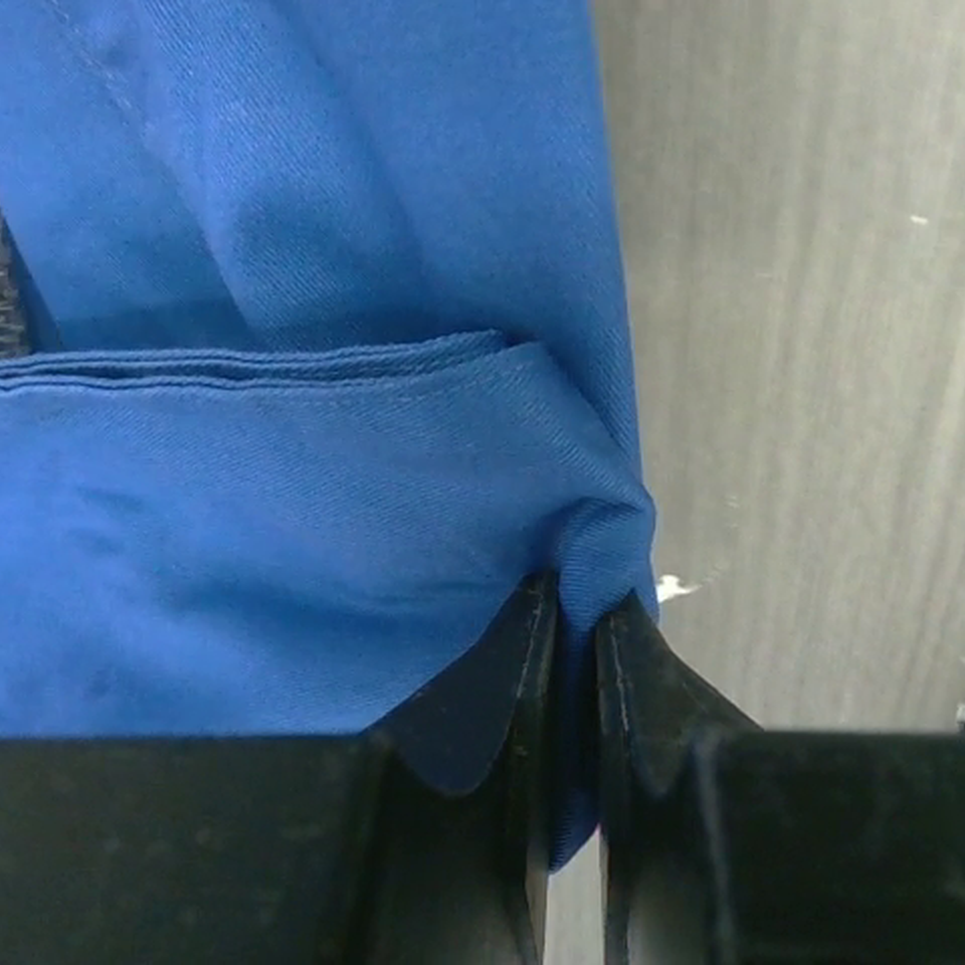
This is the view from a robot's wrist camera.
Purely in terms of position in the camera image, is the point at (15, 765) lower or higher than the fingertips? lower
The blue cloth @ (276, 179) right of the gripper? no
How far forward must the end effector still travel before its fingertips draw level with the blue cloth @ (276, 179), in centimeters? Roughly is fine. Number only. 7
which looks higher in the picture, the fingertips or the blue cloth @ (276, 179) the blue cloth @ (276, 179)
